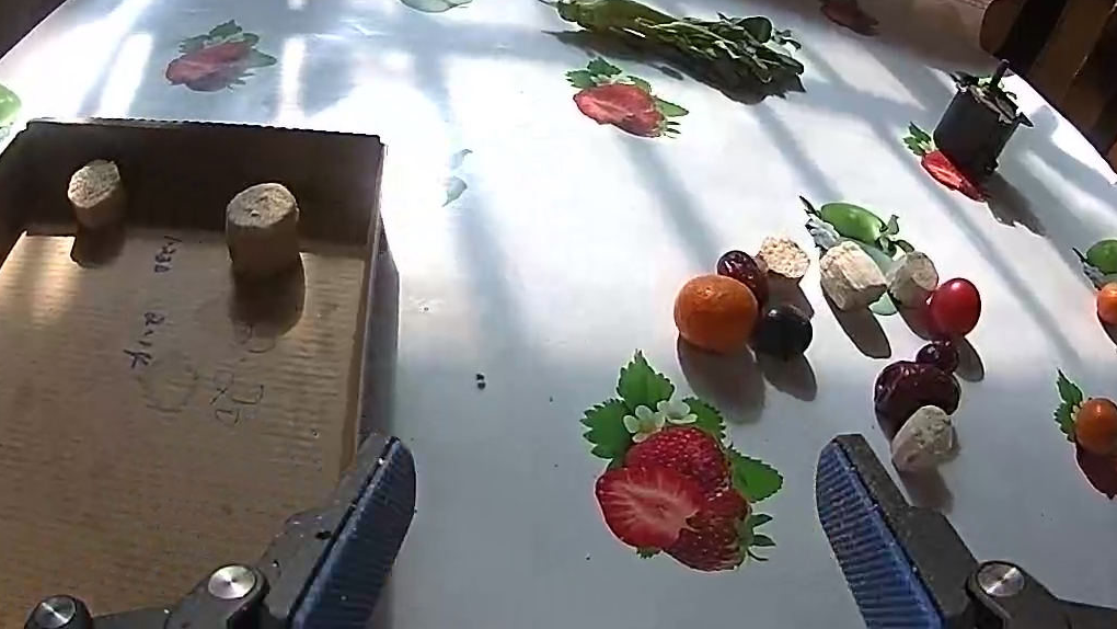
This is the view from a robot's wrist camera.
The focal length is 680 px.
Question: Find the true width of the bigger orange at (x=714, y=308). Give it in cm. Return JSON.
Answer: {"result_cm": 3.5}

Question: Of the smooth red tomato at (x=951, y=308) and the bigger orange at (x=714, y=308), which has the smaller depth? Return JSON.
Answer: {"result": "bigger orange"}

